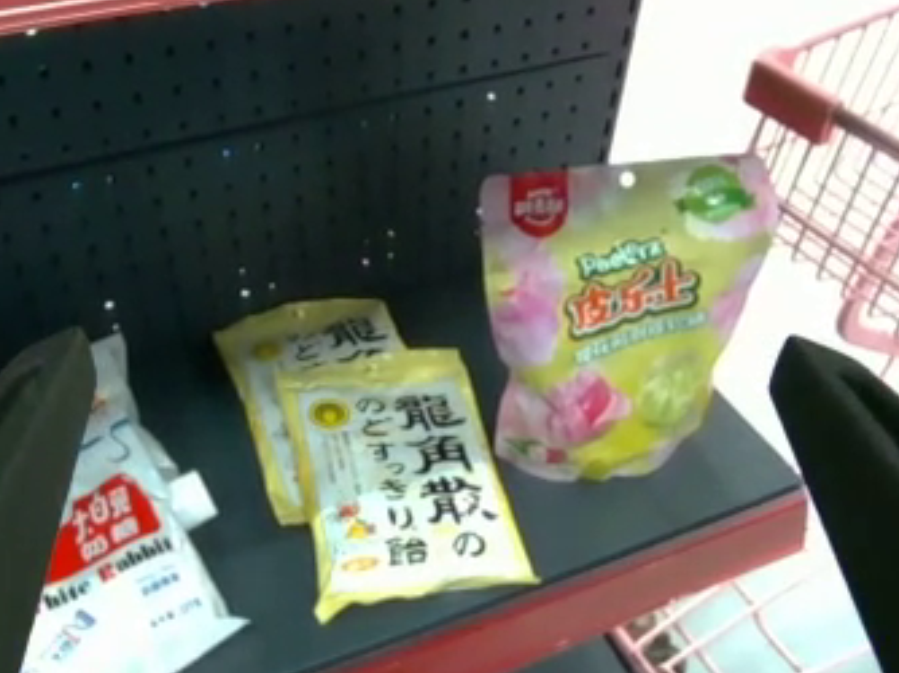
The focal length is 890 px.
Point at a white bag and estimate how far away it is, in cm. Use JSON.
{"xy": [95, 574], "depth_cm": 49.6}
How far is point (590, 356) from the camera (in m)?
0.530
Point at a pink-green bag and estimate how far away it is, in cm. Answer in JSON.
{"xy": [623, 308], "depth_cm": 51.8}
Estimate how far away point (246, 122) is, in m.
0.586
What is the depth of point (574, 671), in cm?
91.5
